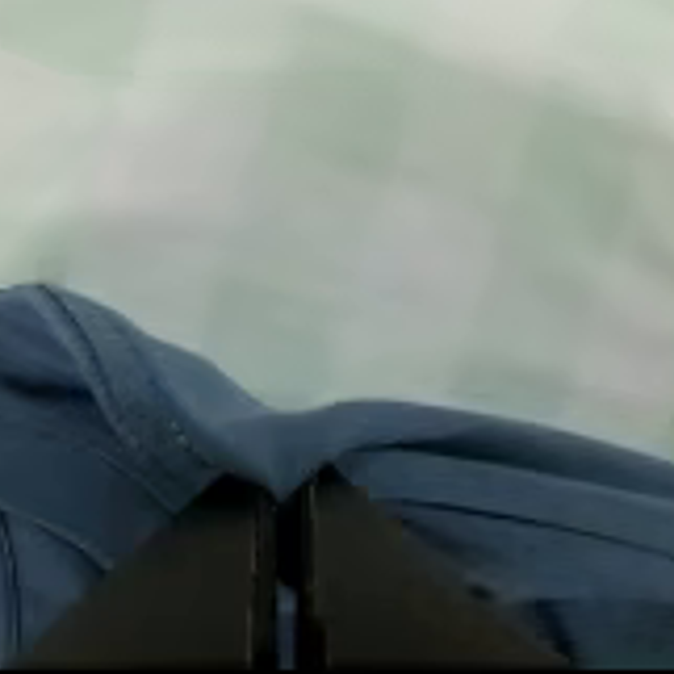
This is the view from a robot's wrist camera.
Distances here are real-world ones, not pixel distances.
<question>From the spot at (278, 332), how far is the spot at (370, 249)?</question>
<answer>1.4 in</answer>
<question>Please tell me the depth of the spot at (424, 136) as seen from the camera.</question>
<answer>11.6 in</answer>
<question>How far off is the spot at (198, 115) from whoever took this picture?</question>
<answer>10.8 in</answer>
